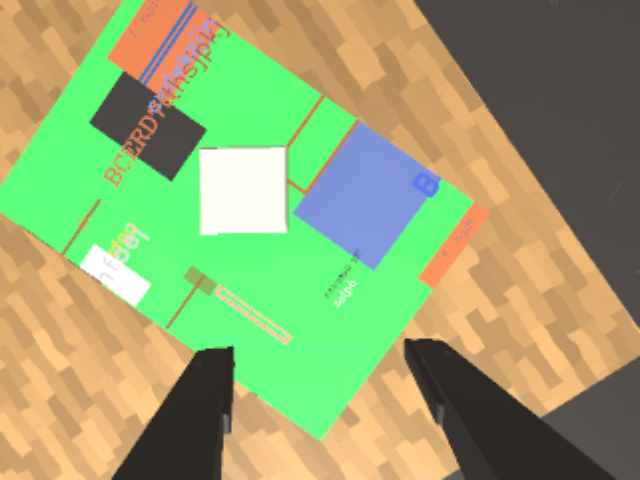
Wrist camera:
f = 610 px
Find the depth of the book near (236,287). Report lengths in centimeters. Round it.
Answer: 32 cm.
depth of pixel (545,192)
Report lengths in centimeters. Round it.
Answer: 34 cm.
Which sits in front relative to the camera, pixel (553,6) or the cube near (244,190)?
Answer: The cube near (244,190).
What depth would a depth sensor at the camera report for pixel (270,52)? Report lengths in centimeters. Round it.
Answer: 33 cm.
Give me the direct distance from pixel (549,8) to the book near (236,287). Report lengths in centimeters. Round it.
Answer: 22 cm.
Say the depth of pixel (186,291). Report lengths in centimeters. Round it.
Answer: 32 cm.
